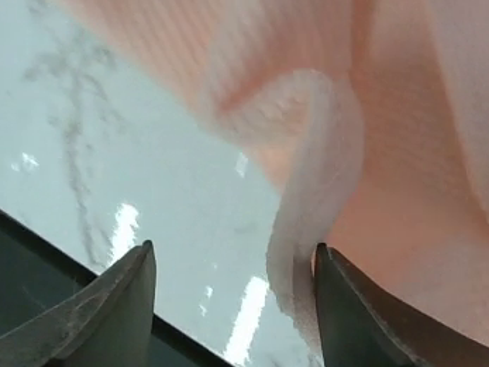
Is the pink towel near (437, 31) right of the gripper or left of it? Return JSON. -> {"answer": "right"}
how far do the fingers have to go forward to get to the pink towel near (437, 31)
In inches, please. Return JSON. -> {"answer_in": 3.0}
